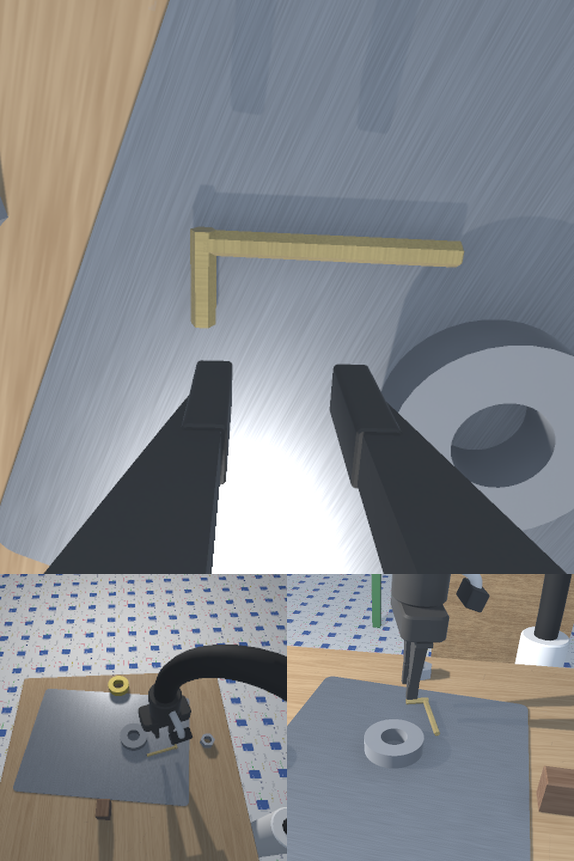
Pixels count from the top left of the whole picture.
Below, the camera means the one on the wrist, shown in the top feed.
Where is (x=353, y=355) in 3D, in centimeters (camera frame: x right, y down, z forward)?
(2.2, 2.4, 16.9)

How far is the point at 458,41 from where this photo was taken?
0.137 m

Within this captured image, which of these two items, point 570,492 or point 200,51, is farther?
point 570,492

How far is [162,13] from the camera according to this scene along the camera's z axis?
134 mm

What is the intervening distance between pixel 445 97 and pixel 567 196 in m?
0.048

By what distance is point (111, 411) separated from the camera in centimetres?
17.5

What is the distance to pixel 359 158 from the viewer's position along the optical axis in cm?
14.7

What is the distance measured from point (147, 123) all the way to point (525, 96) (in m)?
0.109

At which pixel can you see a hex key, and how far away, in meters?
[302, 250], 0.148 meters

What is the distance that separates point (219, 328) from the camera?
0.540 feet

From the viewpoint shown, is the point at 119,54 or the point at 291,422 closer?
the point at 119,54

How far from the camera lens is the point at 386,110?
142mm

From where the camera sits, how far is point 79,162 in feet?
0.483

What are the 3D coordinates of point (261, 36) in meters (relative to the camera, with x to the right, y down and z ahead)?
(-0.007, -0.070, 0.135)

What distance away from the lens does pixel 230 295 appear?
0.161 metres

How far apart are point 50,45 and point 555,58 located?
0.467 ft
